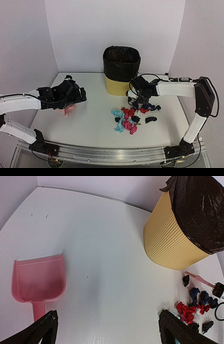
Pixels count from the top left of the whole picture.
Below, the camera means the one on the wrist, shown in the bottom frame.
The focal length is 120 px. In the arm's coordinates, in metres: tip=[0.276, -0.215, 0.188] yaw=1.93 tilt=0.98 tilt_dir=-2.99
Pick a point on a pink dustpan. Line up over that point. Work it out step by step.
Pink dustpan: pixel (39, 278)
Going straight down, the gripper lands at: (84, 318)
Error right in the image ≈ -0.122 m
Error up in the image ≈ 0.082 m
Image right, in the arm's axes = (cos(yaw), sin(yaw)) = (cos(1.93), sin(1.93)) = (-0.352, 0.936)
Image up, in the arm's axes = (-sin(yaw), cos(yaw)) = (-0.936, -0.352)
Move = error right × image right + error up × image up = -0.122 × (-0.352, 0.936) + 0.082 × (-0.936, -0.352) = (-0.034, -0.143) m
New position = tip + move = (0.276, -0.215) + (-0.034, -0.143) = (0.242, -0.358) m
Distance to move = √((-0.034)² + (-0.143)²) = 0.147 m
Lined up before the move (within 0.02 m)? 0.147 ≥ 0.02, so no
